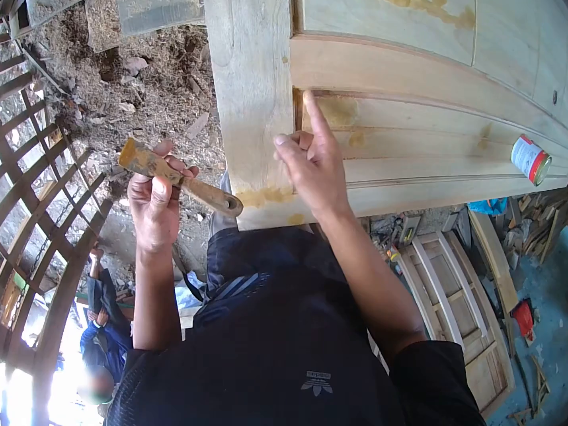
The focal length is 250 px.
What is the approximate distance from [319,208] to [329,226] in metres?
0.03

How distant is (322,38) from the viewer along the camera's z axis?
0.27 m

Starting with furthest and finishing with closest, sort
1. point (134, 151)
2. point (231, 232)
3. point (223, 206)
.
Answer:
point (231, 232) → point (223, 206) → point (134, 151)

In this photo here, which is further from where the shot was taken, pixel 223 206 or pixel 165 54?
pixel 165 54

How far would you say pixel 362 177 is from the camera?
433mm

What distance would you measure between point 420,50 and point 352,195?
0.979 ft

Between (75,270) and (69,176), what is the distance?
433 millimetres

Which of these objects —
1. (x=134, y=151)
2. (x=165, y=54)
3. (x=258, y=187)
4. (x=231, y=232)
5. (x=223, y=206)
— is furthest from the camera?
(x=165, y=54)

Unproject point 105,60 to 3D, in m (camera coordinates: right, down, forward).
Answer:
(-0.570, -0.511, 0.521)

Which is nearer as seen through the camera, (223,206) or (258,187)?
(223,206)

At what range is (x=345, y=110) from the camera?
0.34 metres

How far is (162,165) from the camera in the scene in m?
0.25

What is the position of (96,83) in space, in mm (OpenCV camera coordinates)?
(-646, -466, 577)

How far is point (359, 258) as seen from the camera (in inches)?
12.25

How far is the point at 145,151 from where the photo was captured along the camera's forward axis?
0.23 metres

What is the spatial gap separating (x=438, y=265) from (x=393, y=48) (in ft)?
7.31

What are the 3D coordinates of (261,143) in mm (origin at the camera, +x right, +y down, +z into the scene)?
(-33, -105, 355)

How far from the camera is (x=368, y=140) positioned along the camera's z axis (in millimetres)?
385

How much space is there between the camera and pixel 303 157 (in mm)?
281

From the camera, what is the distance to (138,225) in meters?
0.27

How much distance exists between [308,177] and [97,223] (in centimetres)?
116.7

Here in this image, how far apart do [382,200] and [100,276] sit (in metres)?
1.89

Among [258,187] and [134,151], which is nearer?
[134,151]
